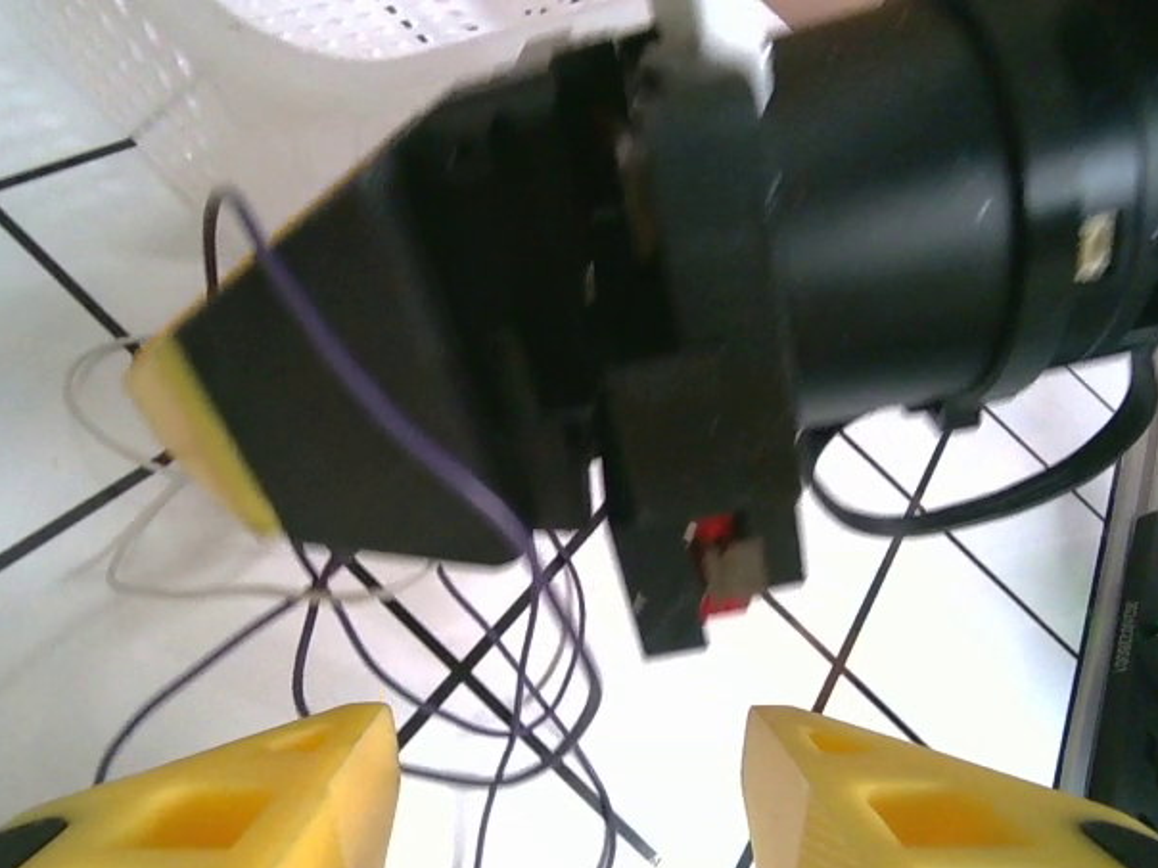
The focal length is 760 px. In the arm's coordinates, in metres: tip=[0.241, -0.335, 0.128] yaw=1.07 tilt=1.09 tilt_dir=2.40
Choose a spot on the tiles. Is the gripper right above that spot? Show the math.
Tiles: pixel (967, 633)
Going straight down, the gripper lands at: (364, 841)
Gap right in the image: about 0.233 m
Gap up in the image: about 0.087 m
Image right, in the arm's axes = (cos(yaw), sin(yaw)) = (cos(1.07), sin(1.07)) = (0.480, 0.877)
Image up, in the arm's axes = (-sin(yaw), cos(yaw)) = (-0.877, 0.480)
Move = gap right * image right + gap up * image up = 0.233 * (0.480, 0.877) + 0.087 * (-0.877, 0.480) = (0.036, 0.246) m
Target = tip + move = (0.241, -0.335) + (0.036, 0.246) = (0.277, -0.089) m
Length of the move = sqrt(0.036^2 + 0.246^2) = 0.249 m
Lined up (within 0.02 m)? 0.249 >= 0.02, so no
